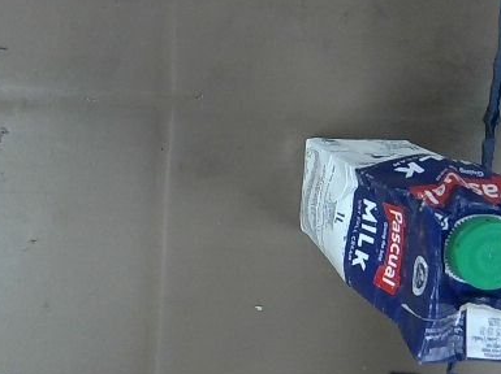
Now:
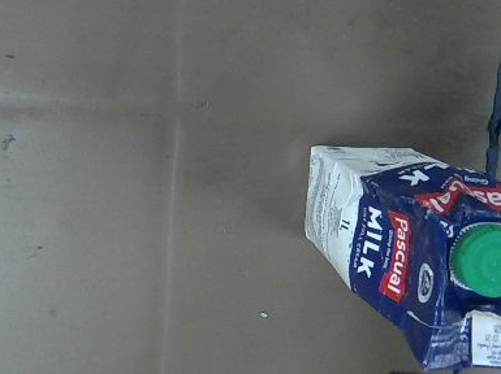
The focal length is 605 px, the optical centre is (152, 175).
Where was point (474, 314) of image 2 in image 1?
[469, 307]
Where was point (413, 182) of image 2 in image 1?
[408, 174]
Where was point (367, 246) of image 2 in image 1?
[362, 238]
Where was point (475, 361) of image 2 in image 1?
[470, 354]
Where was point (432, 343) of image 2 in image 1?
[427, 336]
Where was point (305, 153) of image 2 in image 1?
[300, 146]
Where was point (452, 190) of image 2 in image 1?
[447, 182]
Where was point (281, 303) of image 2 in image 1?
[276, 296]
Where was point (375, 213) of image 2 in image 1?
[370, 205]
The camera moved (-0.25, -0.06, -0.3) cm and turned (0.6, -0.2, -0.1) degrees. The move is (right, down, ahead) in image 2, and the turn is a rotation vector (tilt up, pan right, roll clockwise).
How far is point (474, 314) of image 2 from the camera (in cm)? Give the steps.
In image 1: (469, 307)
Lens distortion: small
Without the rotation = (469, 307) rotated by (-0.6, 0.2, 0.1) degrees = (472, 314)
Shift in x = 472 − 474 = -2 px, too small to triangulate
Depth ≈ 26.8 cm
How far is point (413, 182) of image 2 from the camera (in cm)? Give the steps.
In image 1: (408, 174)
Lens distortion: small
Without the rotation = (408, 174) rotated by (-0.6, 0.2, 0.1) degrees = (411, 181)
Shift in x = 411 − 413 = -2 px, too small to triangulate
Depth ≈ 30.4 cm
